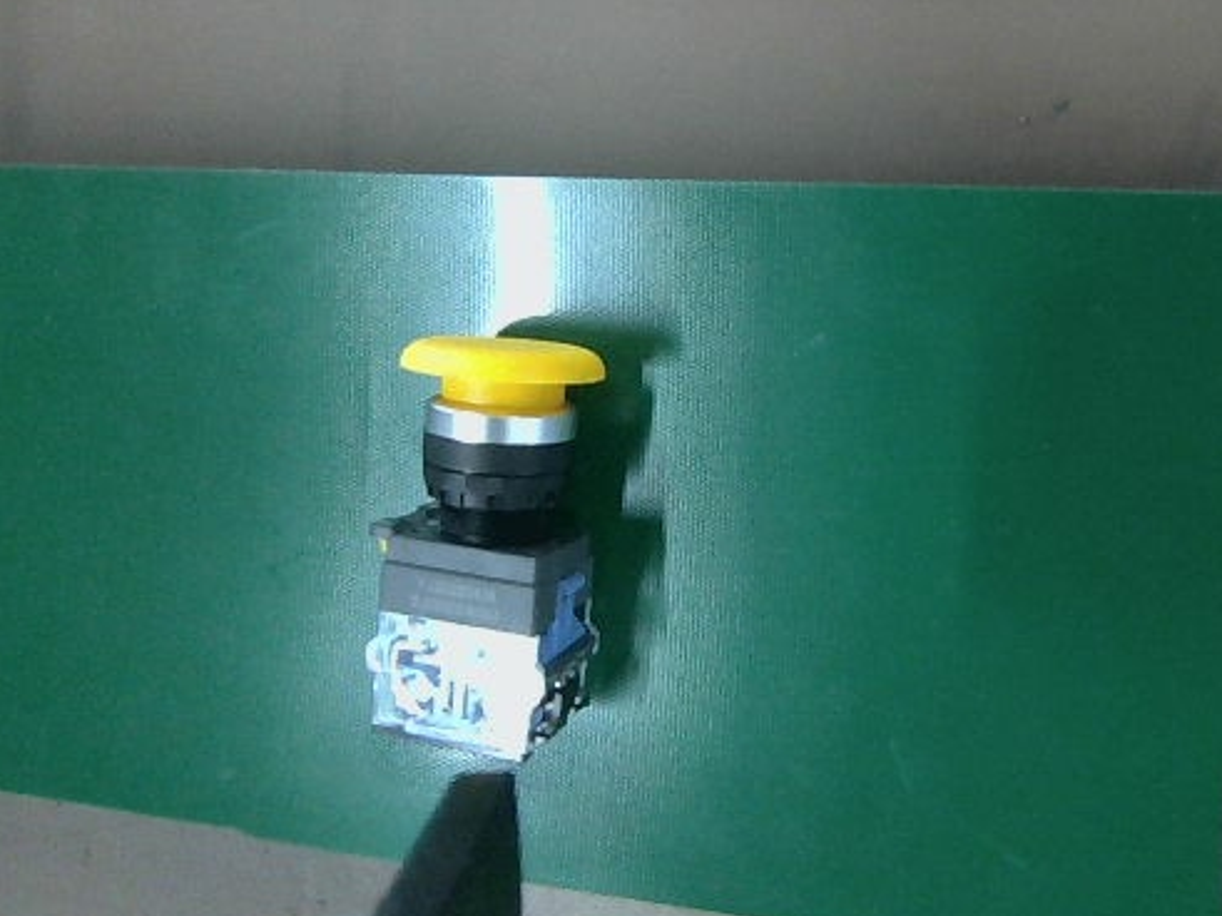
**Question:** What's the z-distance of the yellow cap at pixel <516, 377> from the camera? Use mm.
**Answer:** 228 mm

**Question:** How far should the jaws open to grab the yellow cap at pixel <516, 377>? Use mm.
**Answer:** 16 mm

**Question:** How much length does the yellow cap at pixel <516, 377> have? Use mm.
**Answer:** 32 mm

